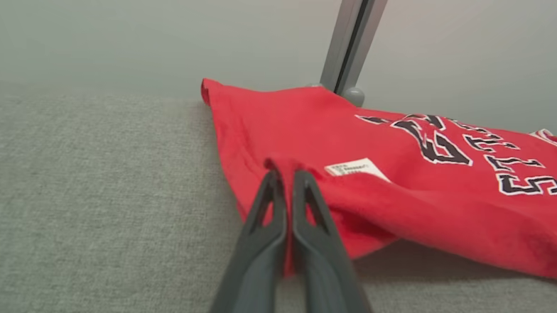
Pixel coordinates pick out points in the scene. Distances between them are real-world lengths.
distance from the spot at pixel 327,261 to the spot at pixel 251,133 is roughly 0.166 m
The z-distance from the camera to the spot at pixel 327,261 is 0.072 m.
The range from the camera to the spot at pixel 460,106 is 0.619 m.
